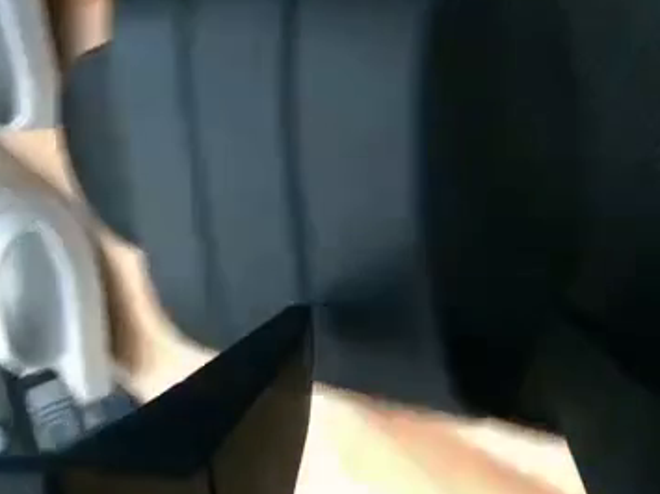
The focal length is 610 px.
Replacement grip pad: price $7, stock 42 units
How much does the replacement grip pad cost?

$7

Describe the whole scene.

A large dark grey object with grooves running across it fills much of this blurry close-up. Pale grey, rounded parts with openings show at the left edge, and a black pointed shape, likely part of the gripper, juts in from below. A light tan surface is visible behind them.

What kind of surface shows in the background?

A pale tan surface

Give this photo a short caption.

Blurry close-up of a dark, ridged object

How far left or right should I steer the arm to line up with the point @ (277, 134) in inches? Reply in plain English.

Just about 1.1 inches left.

